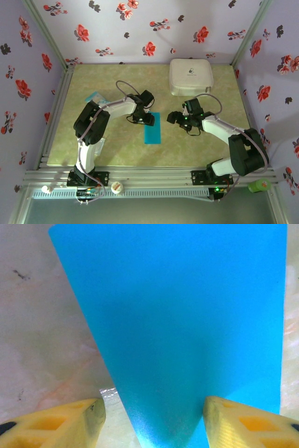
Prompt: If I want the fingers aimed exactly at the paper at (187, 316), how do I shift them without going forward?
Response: right 15 mm; up 40 mm

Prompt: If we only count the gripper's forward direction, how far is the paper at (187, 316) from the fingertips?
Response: 7 mm

